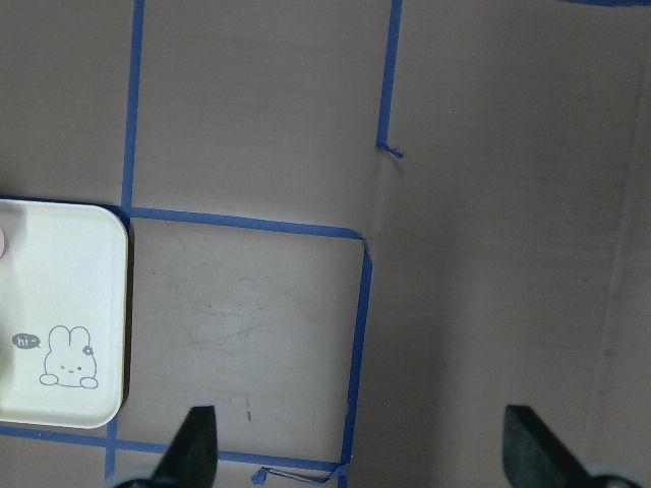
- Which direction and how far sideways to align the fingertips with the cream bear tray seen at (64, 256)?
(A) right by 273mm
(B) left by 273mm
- (B)
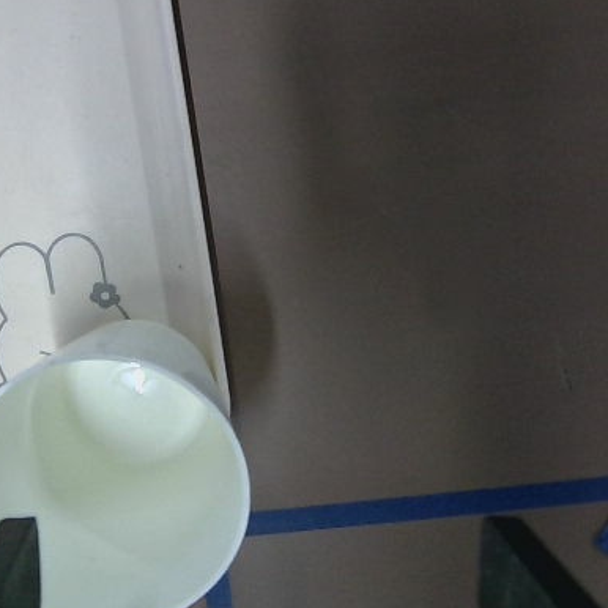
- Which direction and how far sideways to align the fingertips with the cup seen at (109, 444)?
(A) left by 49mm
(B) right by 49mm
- (A)
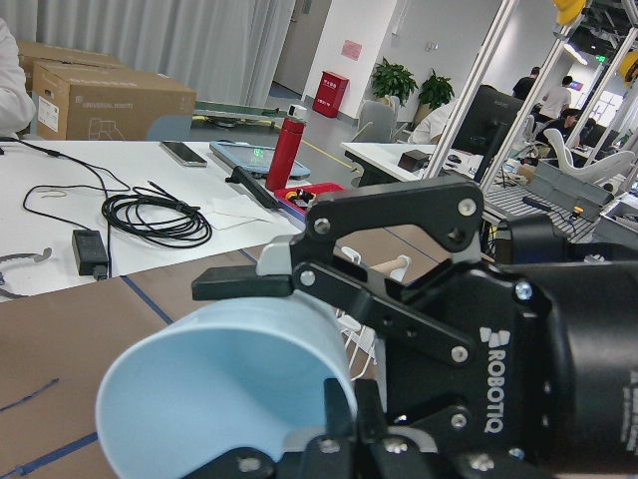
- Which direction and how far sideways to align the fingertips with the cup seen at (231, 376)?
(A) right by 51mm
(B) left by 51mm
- (B)
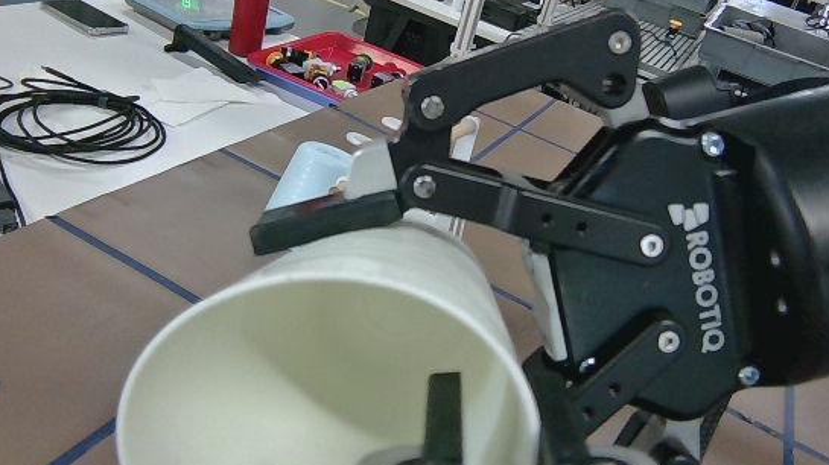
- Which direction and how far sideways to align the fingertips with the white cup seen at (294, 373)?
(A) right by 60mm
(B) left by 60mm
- (B)
